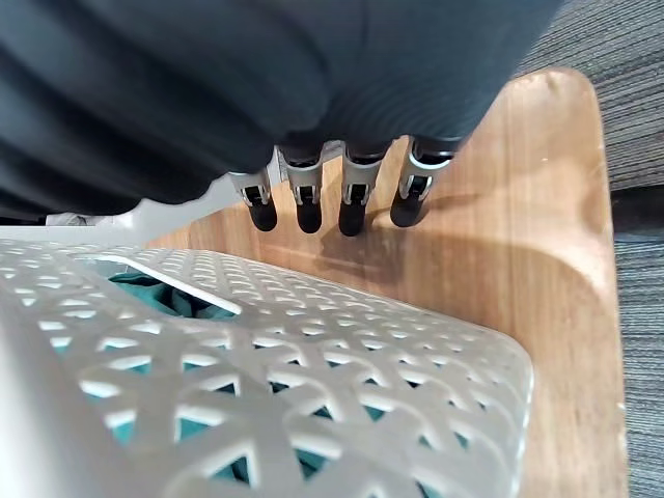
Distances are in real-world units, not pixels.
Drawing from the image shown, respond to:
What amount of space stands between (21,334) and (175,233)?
0.979ft

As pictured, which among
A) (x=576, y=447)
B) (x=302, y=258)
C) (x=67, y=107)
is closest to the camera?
(x=67, y=107)

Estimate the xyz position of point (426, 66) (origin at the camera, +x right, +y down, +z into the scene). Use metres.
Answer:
(0.018, -0.033, 0.054)

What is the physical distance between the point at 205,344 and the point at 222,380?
3.2 centimetres

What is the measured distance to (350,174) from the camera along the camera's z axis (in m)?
0.148

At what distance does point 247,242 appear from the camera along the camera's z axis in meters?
0.275

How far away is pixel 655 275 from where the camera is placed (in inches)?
15.45

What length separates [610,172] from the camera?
1.364ft

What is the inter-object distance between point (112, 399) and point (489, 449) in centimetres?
7.7

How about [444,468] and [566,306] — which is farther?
[566,306]

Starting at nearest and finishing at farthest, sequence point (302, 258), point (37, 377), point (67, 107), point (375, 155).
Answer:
point (67, 107), point (37, 377), point (375, 155), point (302, 258)

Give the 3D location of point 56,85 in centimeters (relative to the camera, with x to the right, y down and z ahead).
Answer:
(-4.0, -2.6, 4.5)

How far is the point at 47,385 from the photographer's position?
0.065m

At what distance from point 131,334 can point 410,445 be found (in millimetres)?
80

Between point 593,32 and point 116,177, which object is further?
point 593,32

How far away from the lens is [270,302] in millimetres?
134

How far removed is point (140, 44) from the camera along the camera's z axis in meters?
0.043

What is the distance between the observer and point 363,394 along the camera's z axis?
98 millimetres

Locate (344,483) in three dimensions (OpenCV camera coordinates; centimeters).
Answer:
(0.4, 4.6, 6.4)

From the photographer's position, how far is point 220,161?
6.0 cm

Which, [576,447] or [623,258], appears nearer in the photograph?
[576,447]

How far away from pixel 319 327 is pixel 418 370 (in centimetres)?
3.9

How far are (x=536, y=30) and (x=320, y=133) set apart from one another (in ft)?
0.150
